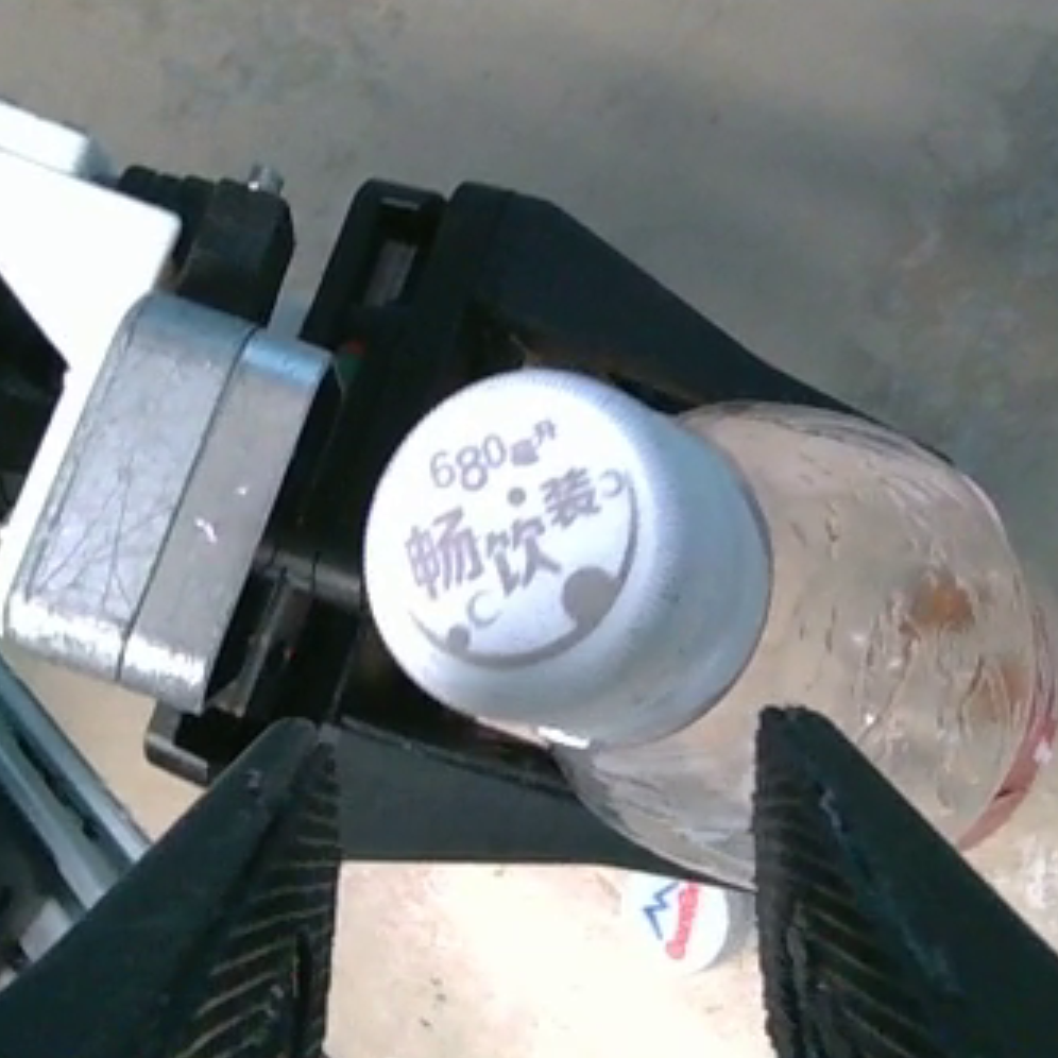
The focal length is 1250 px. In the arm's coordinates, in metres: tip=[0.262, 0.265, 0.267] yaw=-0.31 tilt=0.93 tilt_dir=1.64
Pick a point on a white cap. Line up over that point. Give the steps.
White cap: pixel (568, 552)
Going straight down, the gripper lands at: (1018, 801)
Error right in the picture ≈ 0.002 m
Error up in the picture ≈ 0.017 m
Picture right, in the arm's axes = (cos(yaw), sin(yaw)) = (cos(-0.31), sin(-0.31)) = (0.952, -0.305)
Picture up, in the arm's axes = (-sin(yaw), cos(yaw)) = (0.305, 0.952)
Move = error right · picture right + error up · picture up = 0.002 · (0.952, -0.305) + 0.017 · (0.305, 0.952) = (0.007, 0.016) m
Target = tip + move = (0.262, 0.265) + (0.007, 0.016) = (0.269, 0.281) m
Distance to move = √(0.007² + 0.016²) = 0.017 m
Already lined up (within 0.02 m)? 0.017 < 0.02, so yes
